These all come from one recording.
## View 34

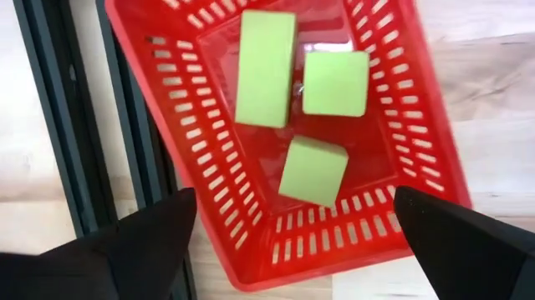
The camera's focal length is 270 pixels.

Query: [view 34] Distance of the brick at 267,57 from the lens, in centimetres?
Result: about 13.7 cm
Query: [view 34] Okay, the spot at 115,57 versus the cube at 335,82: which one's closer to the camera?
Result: the cube at 335,82
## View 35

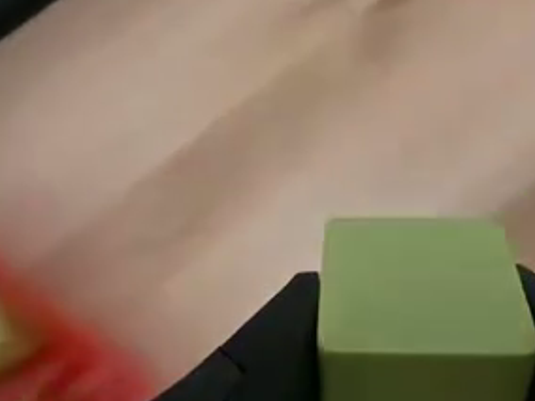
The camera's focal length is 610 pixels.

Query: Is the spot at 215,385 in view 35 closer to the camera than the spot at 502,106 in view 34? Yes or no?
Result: yes
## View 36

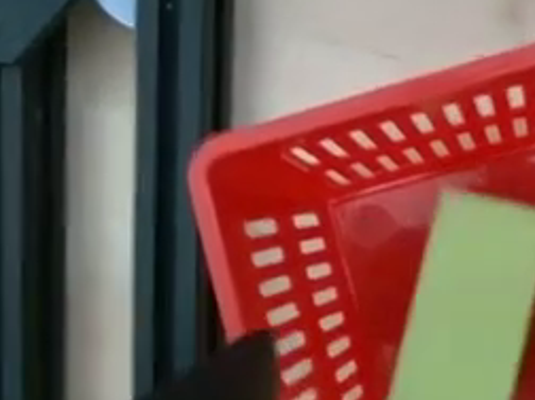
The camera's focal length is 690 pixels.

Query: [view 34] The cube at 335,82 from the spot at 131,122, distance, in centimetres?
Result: about 12.5 cm
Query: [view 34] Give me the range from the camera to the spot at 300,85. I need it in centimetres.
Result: about 16.1 cm
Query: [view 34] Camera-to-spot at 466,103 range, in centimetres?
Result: about 15.0 cm
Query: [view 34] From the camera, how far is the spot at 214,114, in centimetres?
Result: about 16.0 cm
